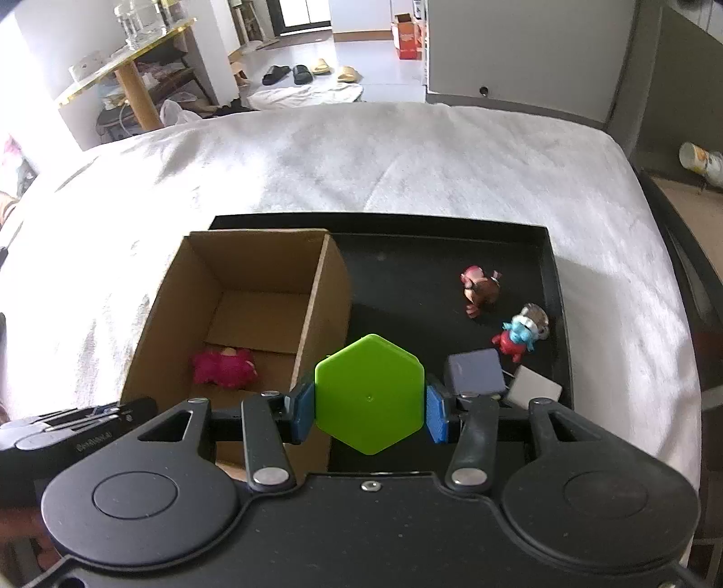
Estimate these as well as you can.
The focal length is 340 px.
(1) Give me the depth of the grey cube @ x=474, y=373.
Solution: about 26.8 cm
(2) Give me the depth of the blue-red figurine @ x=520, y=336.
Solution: about 30.5 cm
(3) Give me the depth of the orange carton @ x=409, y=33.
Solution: about 168.7 cm
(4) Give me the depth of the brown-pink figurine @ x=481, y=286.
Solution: about 32.7 cm
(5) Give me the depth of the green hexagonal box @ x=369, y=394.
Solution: about 12.4 cm
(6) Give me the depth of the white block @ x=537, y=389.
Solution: about 27.7 cm
